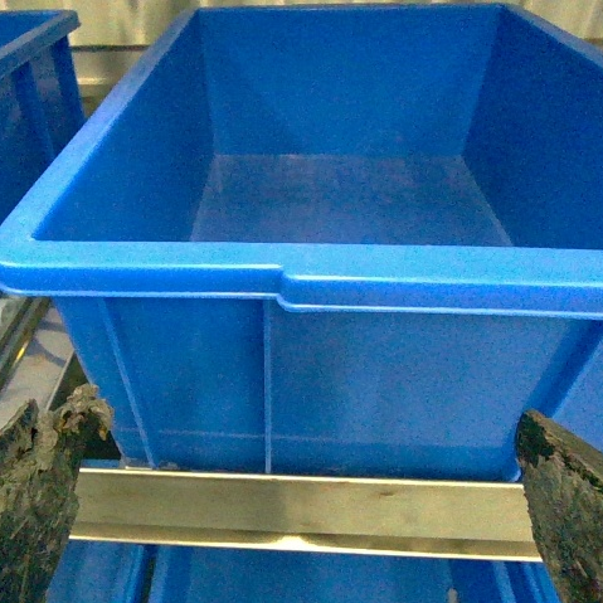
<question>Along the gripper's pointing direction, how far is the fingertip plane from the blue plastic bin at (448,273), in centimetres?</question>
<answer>Roughly 7.6 centimetres ahead of the tips.</answer>
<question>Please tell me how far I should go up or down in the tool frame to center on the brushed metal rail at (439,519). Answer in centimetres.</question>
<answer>It's 16.8 centimetres down.</answer>
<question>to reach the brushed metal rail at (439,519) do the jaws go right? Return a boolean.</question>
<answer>true</answer>
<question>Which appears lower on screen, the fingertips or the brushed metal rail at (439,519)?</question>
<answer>The brushed metal rail at (439,519) is lower in the picture.</answer>
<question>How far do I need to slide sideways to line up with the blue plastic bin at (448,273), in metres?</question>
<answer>0.055 metres to the right, more or less.</answer>
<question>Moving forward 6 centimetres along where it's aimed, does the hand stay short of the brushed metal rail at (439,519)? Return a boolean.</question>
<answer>true</answer>
